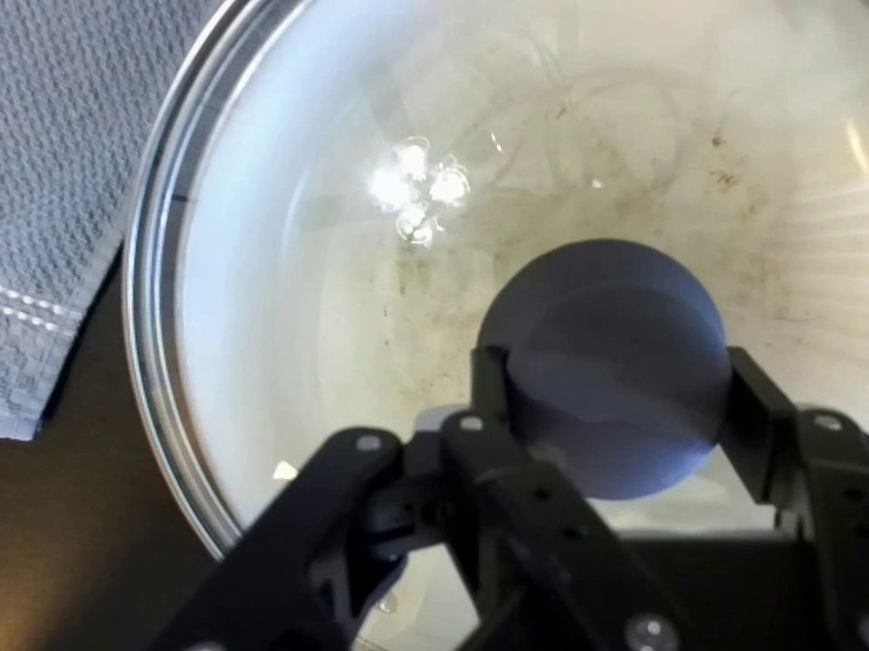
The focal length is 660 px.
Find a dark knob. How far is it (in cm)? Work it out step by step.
Location: (604, 272)
Endpoints: (563, 247), (667, 487)
Size in pixels = sqrt((667 - 563)**2 + (487 - 247)**2) = 262 px
Real size ~ 6.3 cm
Distance from the camera = focal length * real size / size in pixels = 660 * 6.3 / 262 = 15.9 cm
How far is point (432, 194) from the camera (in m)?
0.259
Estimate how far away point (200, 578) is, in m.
0.298
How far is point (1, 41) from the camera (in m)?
0.244
